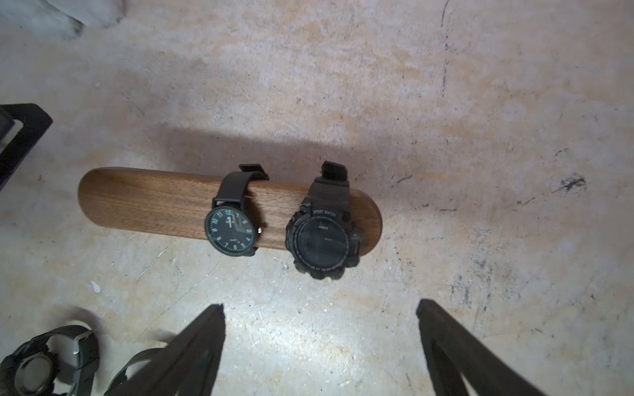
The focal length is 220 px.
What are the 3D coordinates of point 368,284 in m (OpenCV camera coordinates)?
(0.053, 0.090, 0.237)

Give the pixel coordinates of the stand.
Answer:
(147, 202)

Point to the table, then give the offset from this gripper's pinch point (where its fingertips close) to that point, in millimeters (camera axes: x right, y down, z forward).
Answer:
[479,103], offset (179, -146, 152)

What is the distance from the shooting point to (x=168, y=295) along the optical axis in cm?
25.8

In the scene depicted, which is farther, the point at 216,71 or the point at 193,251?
the point at 216,71

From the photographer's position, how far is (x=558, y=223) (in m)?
0.225

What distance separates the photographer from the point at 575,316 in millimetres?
215

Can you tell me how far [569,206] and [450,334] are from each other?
0.860ft

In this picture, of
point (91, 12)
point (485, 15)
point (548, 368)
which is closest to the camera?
point (548, 368)

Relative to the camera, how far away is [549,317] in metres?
0.217

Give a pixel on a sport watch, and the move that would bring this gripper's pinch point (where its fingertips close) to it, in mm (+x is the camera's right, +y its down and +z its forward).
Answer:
[322,240], offset (2, -22, 56)

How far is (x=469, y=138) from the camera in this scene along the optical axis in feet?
0.801

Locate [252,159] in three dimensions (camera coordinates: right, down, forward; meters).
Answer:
(-0.079, -0.039, 0.267)

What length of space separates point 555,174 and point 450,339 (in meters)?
0.264

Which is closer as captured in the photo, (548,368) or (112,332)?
(548,368)

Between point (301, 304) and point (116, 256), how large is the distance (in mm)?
234

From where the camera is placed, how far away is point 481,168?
0.785 ft

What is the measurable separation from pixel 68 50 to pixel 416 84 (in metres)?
0.475

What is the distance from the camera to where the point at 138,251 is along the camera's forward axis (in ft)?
0.881

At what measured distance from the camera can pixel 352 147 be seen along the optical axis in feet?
0.841

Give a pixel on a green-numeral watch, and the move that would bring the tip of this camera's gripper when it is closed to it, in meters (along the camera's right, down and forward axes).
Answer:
(231, 231), offset (-0.067, -0.025, 0.073)
